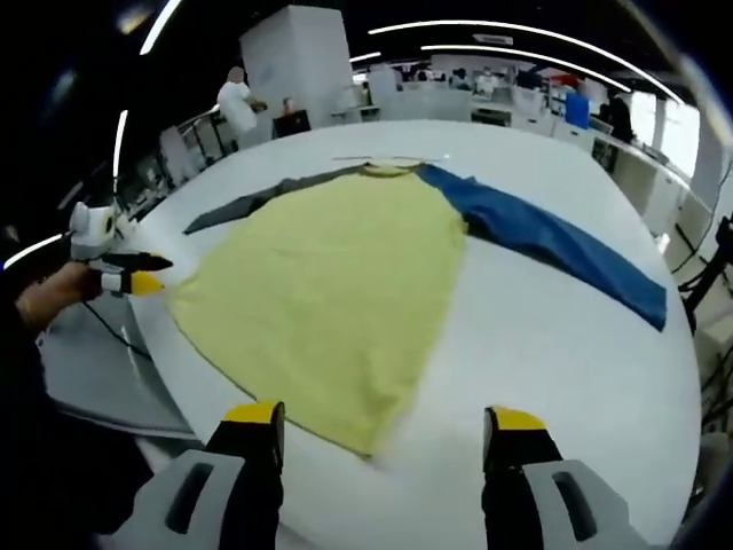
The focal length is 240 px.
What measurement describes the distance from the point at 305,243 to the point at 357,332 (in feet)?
0.46

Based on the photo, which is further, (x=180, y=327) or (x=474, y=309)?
(x=180, y=327)

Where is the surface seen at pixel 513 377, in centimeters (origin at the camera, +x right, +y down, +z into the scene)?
(9.4, 5.8, 14.3)

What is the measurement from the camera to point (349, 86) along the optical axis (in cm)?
194.5

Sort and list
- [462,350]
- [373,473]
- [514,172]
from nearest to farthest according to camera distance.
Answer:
[373,473]
[462,350]
[514,172]

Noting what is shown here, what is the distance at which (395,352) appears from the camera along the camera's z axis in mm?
173

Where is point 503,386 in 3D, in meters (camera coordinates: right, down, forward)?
(0.085, 0.063, 0.141)

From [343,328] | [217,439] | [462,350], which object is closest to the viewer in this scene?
[217,439]

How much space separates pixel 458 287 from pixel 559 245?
0.13m

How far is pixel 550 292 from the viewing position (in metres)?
0.17

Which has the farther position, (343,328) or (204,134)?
(204,134)

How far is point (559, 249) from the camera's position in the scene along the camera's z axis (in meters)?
0.20

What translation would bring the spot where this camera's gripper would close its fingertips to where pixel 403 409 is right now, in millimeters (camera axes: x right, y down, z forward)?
(6, 21, 19)

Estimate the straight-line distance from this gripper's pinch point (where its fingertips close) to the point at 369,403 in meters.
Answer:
0.04

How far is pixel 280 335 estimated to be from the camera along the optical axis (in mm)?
202

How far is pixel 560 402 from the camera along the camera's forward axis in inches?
4.76

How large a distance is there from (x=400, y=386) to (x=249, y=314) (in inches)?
6.62

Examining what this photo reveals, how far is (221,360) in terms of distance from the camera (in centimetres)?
19.5

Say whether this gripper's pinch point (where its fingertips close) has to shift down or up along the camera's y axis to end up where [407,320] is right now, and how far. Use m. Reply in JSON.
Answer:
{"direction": "up", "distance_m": 0.035}

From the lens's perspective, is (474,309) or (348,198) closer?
(474,309)

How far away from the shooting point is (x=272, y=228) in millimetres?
314

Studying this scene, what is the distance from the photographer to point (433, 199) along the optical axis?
0.29 meters

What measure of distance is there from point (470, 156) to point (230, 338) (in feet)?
1.73

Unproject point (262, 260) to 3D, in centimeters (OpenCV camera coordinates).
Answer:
(-14.1, -4.0, 27.4)

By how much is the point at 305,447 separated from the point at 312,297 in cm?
13.2

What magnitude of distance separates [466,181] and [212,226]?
501 millimetres

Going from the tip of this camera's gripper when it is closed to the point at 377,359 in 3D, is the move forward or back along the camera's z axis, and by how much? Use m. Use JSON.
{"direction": "forward", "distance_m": 0.045}
